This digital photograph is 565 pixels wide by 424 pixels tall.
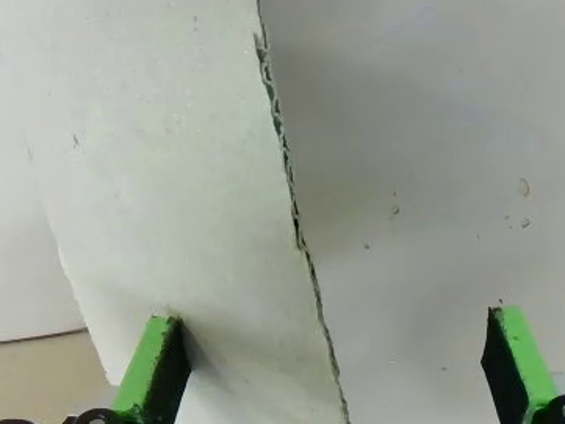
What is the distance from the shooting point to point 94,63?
0.420ft

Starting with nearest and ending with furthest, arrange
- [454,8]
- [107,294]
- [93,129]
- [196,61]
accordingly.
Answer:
[196,61]
[93,129]
[107,294]
[454,8]

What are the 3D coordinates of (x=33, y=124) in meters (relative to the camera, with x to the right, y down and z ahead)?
(-0.073, -0.024, 0.152)

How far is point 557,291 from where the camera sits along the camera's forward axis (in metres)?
0.32

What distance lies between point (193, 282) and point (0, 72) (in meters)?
0.21

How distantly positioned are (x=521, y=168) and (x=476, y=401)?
159mm

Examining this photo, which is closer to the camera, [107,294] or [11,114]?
[107,294]

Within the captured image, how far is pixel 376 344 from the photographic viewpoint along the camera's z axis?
32.8 cm

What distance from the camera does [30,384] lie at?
0.27m

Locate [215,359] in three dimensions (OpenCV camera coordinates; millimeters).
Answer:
(-17, 38, 142)

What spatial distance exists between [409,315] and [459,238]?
0.178ft

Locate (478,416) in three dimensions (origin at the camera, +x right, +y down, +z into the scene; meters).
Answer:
(0.130, 0.141, 0.351)

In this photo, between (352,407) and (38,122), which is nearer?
(38,122)

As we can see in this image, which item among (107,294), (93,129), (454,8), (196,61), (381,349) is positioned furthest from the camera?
(381,349)

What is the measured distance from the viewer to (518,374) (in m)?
0.11

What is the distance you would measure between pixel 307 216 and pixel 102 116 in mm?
180

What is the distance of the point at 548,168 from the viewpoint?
0.978 ft

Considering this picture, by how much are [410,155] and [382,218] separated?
0.04 m

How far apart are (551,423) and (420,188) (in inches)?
8.53

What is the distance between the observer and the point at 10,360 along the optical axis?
29.7 cm

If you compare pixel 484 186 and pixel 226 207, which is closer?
pixel 226 207

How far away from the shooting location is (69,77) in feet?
0.44

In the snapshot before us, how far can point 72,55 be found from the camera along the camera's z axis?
5.18 inches
